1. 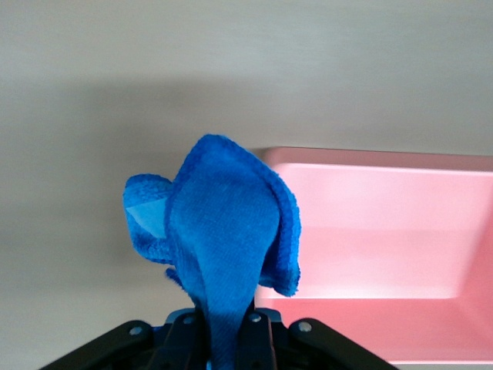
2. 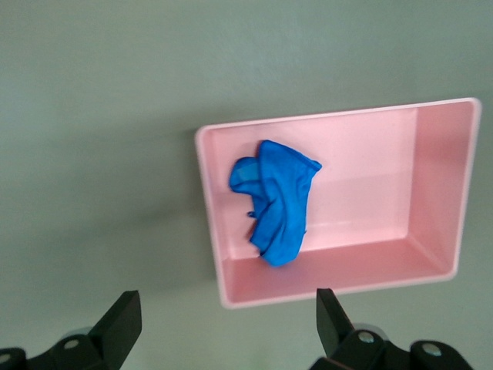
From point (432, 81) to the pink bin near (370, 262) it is 27.7 cm.
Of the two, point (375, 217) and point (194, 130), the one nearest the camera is point (194, 130).
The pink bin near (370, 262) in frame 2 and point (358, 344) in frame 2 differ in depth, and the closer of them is point (358, 344) in frame 2.
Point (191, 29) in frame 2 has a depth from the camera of 37.6 cm.
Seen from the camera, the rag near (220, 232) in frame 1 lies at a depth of 15.1 cm.
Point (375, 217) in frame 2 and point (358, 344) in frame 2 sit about 41.8 cm from each other.
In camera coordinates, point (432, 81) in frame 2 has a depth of 41.7 cm.
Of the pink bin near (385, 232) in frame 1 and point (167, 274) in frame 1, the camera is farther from the pink bin near (385, 232) in frame 1.
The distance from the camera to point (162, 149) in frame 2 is 42.2 cm.
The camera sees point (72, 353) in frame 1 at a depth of 9.7 cm.
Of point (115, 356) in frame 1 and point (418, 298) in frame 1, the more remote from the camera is point (418, 298) in frame 1.
